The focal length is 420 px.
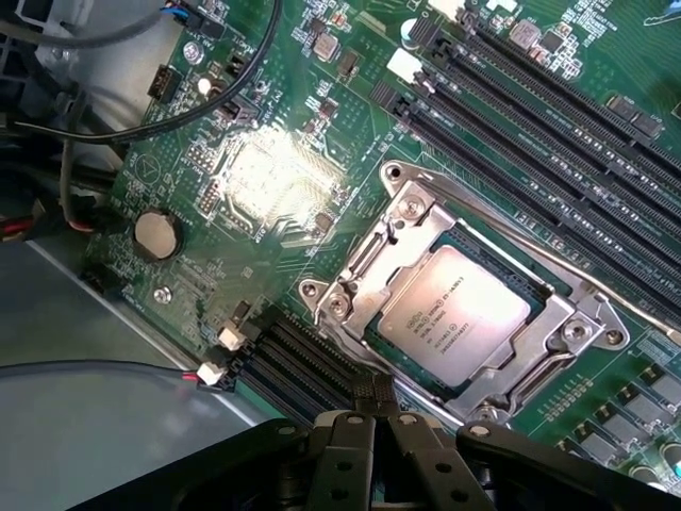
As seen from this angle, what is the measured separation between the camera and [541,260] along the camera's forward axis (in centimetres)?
13.9

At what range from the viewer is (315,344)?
6.61 inches

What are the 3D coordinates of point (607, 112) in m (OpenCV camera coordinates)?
(0.078, -0.043, 0.121)

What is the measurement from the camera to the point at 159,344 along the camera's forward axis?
186 mm

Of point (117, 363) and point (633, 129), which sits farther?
point (117, 363)

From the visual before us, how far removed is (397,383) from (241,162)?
10.4 centimetres

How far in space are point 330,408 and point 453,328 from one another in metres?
0.064

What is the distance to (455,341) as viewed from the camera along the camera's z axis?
0.483ft

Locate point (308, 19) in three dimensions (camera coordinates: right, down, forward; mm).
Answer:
(-11, -83, 143)

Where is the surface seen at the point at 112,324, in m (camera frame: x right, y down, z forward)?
(-0.098, 0.028, 0.180)

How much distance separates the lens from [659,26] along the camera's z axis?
11.9 cm

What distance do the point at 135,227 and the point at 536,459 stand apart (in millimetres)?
164

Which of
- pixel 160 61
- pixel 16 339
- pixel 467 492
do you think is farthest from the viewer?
pixel 160 61

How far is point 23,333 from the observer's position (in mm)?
152

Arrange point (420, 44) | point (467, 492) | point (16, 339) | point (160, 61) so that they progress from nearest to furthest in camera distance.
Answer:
point (467, 492) < point (420, 44) < point (16, 339) < point (160, 61)

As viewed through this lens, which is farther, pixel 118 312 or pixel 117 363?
pixel 118 312

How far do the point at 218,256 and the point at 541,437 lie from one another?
0.144 m

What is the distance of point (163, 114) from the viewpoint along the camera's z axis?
0.539 feet

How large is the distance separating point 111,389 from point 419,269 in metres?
0.122

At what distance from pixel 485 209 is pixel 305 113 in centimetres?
7.1

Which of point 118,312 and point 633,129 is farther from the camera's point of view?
point 118,312

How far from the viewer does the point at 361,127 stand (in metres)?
0.146

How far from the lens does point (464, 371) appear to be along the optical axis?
0.490 feet
